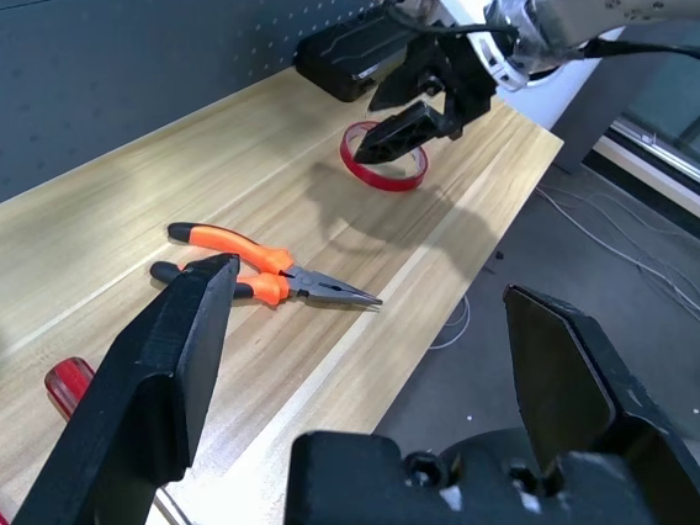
Estimate depth: the surface at (x=673, y=329). I need it in cm. Reply in plain English. -> The depth of the surface at (x=673, y=329) is 144.3 centimeters.
Distance from camera to the surface at (x=282, y=460) minus distance to the surface at (x=647, y=407): what is it? I need it in cm. Reply in plain English. -> Taking the surface at (x=647, y=407) as the reference, the surface at (x=282, y=460) is farther away by 19.9 centimeters.
If you measured from the camera, would the surface at (x=466, y=415) or the surface at (x=69, y=201) be closer? Reply in plain English. -> Weighing the surface at (x=466, y=415) against the surface at (x=69, y=201) for camera distance, the nearer is the surface at (x=69, y=201).
Does the surface at (x=626, y=131) appear closer to the camera than the surface at (x=296, y=88) in this picture? Yes or no? -> No
Estimate the real-world distance between the surface at (x=647, y=407) and the surface at (x=296, y=88). I need it in cm. Reply in plain English. -> Between the surface at (x=647, y=407) and the surface at (x=296, y=88), the distance is 51.7 centimeters.
